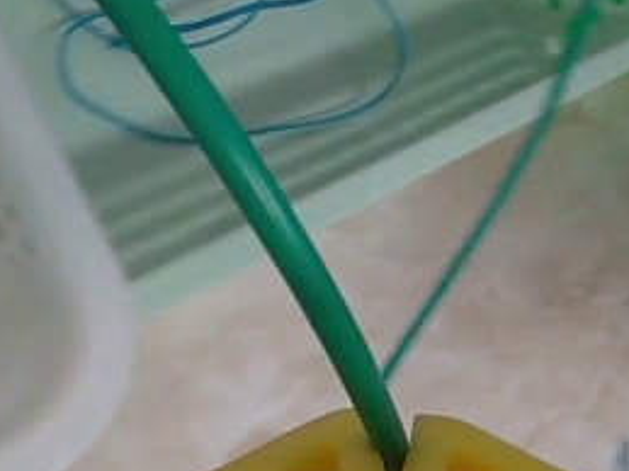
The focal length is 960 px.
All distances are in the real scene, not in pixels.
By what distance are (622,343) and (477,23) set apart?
6.09 inches

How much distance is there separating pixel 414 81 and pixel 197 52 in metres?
0.093

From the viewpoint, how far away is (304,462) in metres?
0.085

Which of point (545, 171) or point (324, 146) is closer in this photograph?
point (324, 146)

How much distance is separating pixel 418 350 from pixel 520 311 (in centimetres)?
5.0

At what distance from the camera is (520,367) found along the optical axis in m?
0.389

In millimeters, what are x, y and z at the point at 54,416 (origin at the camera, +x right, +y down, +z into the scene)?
(-58, 40, 228)

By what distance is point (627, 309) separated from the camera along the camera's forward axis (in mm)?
414

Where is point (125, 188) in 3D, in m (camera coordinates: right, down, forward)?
(-0.068, -0.018, 0.354)

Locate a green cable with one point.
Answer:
(214,137)

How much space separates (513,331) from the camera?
39.3 centimetres

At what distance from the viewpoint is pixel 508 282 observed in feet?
1.306

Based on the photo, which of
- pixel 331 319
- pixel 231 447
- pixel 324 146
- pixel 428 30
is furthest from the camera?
pixel 428 30

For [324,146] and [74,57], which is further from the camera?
[324,146]

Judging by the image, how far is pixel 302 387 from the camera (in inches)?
14.10

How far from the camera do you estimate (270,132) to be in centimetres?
37.8

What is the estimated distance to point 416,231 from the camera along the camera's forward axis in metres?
0.390

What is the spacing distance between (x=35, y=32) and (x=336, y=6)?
124 millimetres
